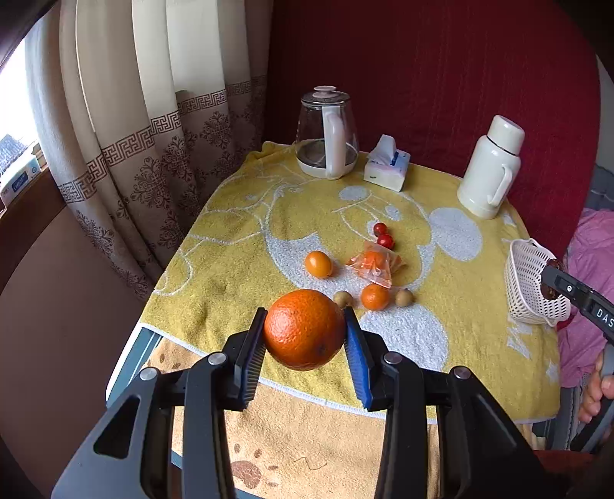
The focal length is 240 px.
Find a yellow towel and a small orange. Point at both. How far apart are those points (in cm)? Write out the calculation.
Yellow towel: at (244, 250), depth ~ 39.2 cm
Small orange: at (374, 297), depth ~ 30.4 cm
Offset in the image plane ~ 20.6 cm
Depth offset = 39.2 - 30.4 = 8.8 cm
Distance = sqrt(offset in the image plane**2 + depth offset**2) = sqrt(20.6**2 + 8.8**2) = 22.4 cm
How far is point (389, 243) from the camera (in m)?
0.38
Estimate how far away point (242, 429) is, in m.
0.21
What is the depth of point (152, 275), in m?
0.54
